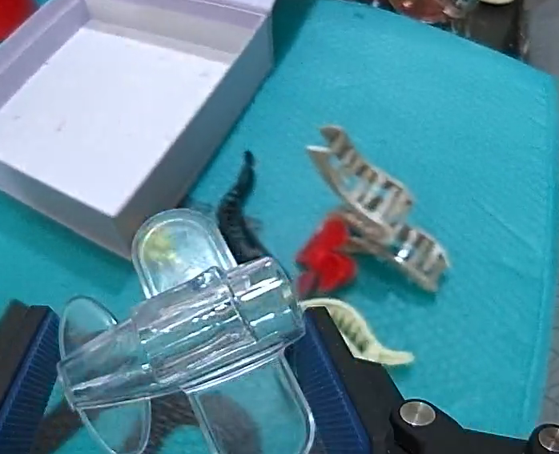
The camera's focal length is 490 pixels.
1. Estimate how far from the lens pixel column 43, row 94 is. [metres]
0.42
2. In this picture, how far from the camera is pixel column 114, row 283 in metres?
0.33
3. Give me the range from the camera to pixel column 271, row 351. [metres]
0.11
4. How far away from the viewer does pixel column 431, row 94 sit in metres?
0.40
